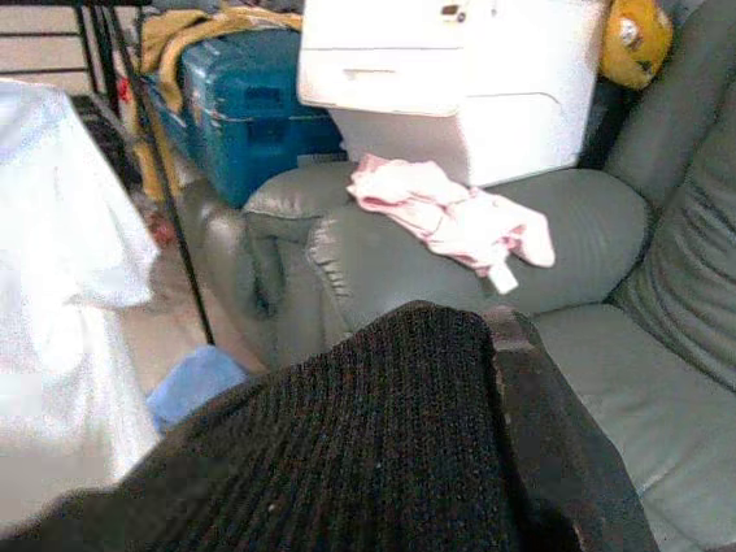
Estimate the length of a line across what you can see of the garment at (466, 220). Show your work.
Physical size ≈ 30.8 cm
Edges: (364, 158), (544, 267)
Size in the image = sqrt((544 - 364)^2 + (267 - 158)^2) = 210 px
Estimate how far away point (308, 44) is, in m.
0.809
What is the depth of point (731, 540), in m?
0.526
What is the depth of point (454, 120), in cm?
68.6
